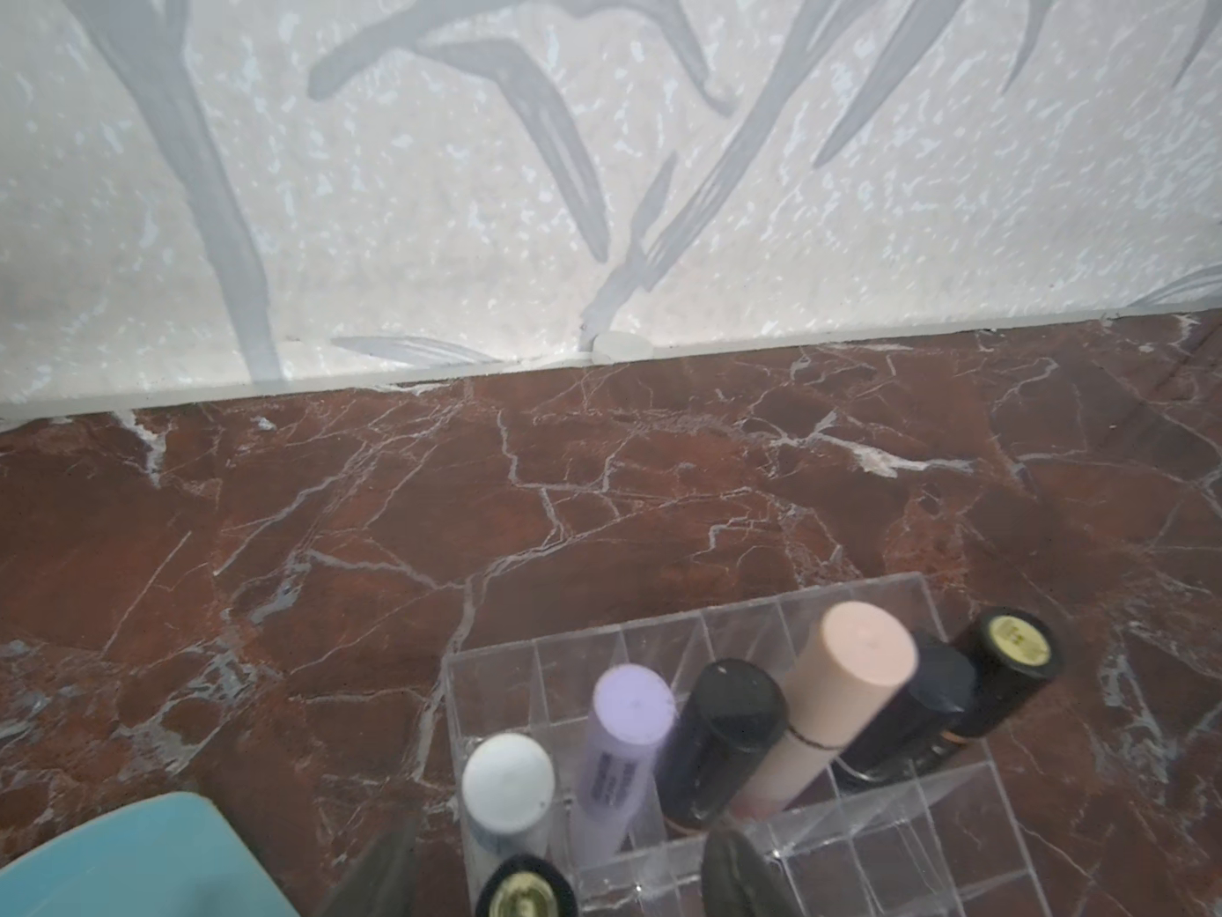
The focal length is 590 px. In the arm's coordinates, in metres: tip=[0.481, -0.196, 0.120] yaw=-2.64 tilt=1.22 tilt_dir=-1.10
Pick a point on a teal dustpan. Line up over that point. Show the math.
Teal dustpan: at (140, 915)
Going straight down, the gripper lands at: (550, 894)
Offset right in the image: about -0.116 m
Offset up in the image: about 0.013 m, after correcting for the viewing angle (in raw pixels, the point is below the landing spot)
Image right, in the arm's axes = (cos(yaw), sin(yaw)) = (cos(-2.64), sin(-2.64)) = (-0.877, -0.481)
Image up, in the arm's axes = (-sin(yaw), cos(yaw)) = (0.481, -0.877)
Move = offset right * image right + offset up * image up = -0.116 * (-0.877, -0.481) + 0.013 * (0.481, -0.877) = (0.108, 0.044) m
Goal = tip + move = (0.481, -0.196) + (0.108, 0.044) = (0.589, -0.152) m
Length of the move = sqrt(0.108^2 + 0.044^2) = 0.117 m
Lined up before the move (within 0.02 m)? 0.117 >= 0.02, so no
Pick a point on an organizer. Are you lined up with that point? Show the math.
Organizer: at (903, 864)
Going straight down, the gripper lands at: (550, 894)
Offset right in the image: about 0.120 m
Offset up in the image: about 0.028 m
Image right, in the arm's axes = (cos(yaw), sin(yaw)) = (cos(-2.64), sin(-2.64)) = (-0.877, -0.481)
Image up, in the arm's axes = (-sin(yaw), cos(yaw)) = (0.481, -0.877)
Move = offset right * image right + offset up * image up = 0.120 * (-0.877, -0.481) + 0.028 * (0.481, -0.877) = (-0.092, -0.082) m
Goal = tip + move = (0.481, -0.196) + (-0.092, -0.082) = (0.389, -0.278) m
Length of the move = sqrt((-0.092)^2 + (-0.082)^2) = 0.123 m
Lined up (within 0.02 m)? 0.123 >= 0.02, so no
